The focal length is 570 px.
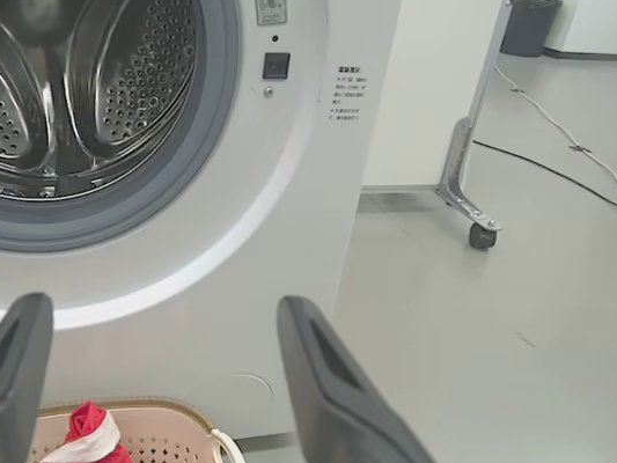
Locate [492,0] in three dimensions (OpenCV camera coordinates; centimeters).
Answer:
(34.0, -43.5, 119.5)

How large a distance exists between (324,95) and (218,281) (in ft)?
0.633

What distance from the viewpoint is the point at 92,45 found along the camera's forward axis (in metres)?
0.721

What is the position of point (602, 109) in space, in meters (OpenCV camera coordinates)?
(1.170, -0.488, 2.635)

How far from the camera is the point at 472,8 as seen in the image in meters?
1.190

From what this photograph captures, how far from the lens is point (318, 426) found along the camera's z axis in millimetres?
83

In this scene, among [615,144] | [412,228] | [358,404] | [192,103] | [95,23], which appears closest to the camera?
[358,404]

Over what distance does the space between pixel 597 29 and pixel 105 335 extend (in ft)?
12.346

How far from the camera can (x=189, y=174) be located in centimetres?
48.9

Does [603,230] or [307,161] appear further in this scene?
[603,230]

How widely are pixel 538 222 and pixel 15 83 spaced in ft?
3.965

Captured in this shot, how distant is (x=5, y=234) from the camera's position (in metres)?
0.447

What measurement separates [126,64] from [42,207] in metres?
0.334

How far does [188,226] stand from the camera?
0.515 meters

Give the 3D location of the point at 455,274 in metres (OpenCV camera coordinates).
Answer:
(0.276, 0.090, 1.183)

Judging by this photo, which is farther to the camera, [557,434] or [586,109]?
[586,109]

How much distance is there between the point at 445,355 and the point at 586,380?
8.23 inches

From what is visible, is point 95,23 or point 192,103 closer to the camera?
point 192,103

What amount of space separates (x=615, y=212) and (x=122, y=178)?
145.1 centimetres

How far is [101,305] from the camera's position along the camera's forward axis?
511mm

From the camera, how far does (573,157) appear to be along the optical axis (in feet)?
6.487

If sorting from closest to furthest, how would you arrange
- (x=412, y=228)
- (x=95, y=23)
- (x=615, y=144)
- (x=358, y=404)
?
(x=358, y=404)
(x=95, y=23)
(x=412, y=228)
(x=615, y=144)

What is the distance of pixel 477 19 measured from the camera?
1207 mm
